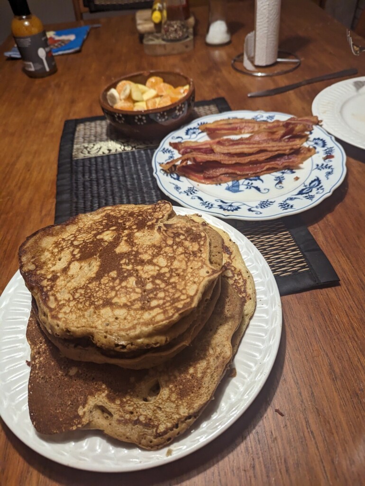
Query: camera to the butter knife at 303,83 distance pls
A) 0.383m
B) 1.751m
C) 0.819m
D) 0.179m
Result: C) 0.819m
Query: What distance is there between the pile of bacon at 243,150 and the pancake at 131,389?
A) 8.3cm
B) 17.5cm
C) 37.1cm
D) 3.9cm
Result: C) 37.1cm
